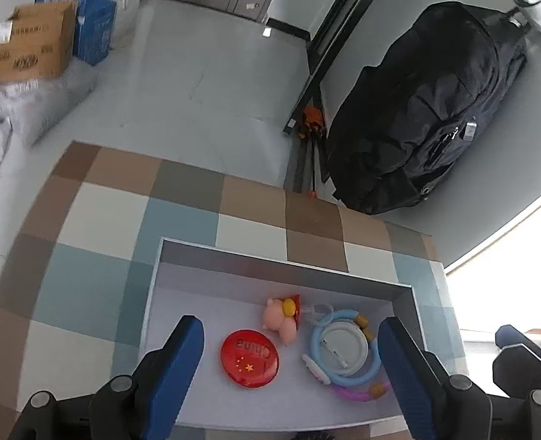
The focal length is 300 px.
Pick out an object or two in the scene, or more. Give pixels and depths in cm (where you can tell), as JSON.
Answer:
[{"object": "checkered tablecloth", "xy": [92, 265], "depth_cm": 19.1}, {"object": "white disc", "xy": [342, 347], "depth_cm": 20.6}, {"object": "purple ring", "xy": [359, 394]}, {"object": "red round badge", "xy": [250, 358], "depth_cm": 19.0}, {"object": "black backpack", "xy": [428, 117], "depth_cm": 39.5}, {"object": "pink pig toy", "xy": [282, 317], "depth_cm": 20.2}]

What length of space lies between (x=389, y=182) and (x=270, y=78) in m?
1.159

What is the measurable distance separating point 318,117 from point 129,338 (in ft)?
3.685

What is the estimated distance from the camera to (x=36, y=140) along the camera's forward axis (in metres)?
0.688

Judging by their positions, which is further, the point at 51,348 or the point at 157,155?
the point at 157,155

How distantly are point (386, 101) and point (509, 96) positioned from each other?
0.723ft

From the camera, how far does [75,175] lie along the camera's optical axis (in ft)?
0.746

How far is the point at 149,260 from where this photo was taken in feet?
0.700

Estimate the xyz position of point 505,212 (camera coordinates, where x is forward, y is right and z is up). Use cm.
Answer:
(35.1, 34.5, 1.9)

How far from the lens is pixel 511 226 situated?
0.349 meters

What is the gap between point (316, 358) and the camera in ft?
0.657

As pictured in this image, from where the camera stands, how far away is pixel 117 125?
2.838 ft

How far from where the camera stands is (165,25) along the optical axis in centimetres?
145.3

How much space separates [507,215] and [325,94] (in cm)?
106.5

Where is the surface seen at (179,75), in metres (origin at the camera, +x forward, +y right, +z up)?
(1.159, -0.394, 0.622)

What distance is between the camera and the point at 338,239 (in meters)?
0.300

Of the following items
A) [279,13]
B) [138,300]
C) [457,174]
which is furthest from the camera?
[279,13]

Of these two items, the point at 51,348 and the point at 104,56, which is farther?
the point at 104,56
